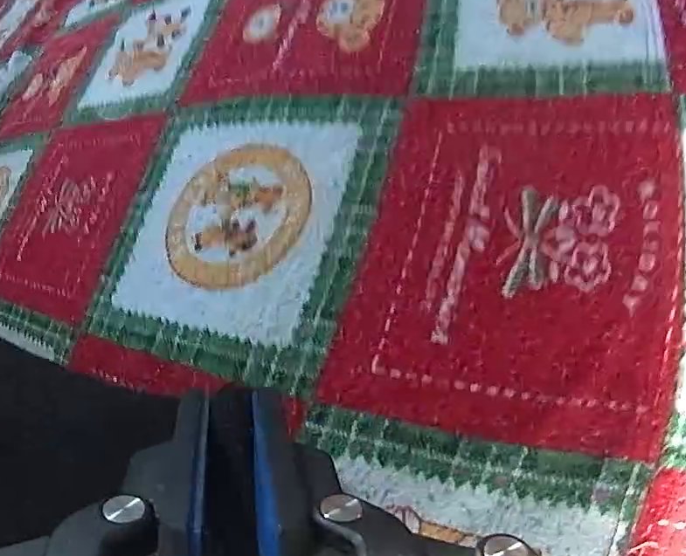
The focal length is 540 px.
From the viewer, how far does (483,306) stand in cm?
12.9

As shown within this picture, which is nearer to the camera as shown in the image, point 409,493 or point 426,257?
point 409,493

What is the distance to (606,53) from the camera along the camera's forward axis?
0.456ft

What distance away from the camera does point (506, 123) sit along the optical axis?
0.475ft

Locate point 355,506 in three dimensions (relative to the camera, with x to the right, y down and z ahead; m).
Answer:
(0.003, 0.037, 0.083)

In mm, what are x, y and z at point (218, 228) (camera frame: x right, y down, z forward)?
(-40, -16, 168)

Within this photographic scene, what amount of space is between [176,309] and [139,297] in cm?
1.8

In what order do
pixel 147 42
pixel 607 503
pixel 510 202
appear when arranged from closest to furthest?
pixel 607 503, pixel 510 202, pixel 147 42

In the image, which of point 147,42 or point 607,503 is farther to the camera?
point 147,42

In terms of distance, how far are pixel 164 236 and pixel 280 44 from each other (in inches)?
3.42

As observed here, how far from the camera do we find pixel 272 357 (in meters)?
0.145

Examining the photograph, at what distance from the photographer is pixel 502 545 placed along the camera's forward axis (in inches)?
2.93

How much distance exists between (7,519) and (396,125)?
18.7 cm

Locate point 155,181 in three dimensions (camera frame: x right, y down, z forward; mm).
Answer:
(-69, -36, 189)

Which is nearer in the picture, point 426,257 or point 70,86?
point 426,257

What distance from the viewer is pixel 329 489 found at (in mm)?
88

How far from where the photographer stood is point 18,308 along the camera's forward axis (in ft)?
0.664

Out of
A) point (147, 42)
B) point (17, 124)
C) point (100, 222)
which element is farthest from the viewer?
point (17, 124)

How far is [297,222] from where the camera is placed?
15.8 cm

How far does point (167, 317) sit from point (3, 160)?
0.199 metres

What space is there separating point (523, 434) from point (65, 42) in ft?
1.154

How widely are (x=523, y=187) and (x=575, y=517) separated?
0.268 feet

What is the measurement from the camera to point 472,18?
16.5 cm
